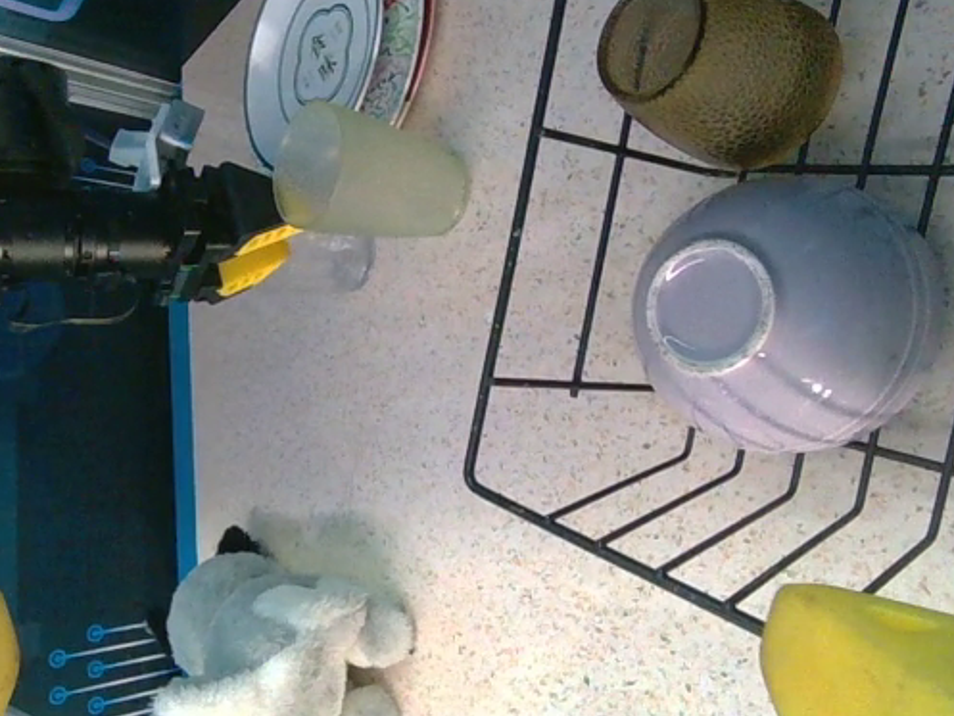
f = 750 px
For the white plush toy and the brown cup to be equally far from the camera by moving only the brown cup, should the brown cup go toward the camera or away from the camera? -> away from the camera
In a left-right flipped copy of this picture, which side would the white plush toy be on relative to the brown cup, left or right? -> right
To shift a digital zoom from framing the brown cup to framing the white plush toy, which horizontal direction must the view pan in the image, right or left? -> left
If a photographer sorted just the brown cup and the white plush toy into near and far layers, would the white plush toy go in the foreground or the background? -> the background
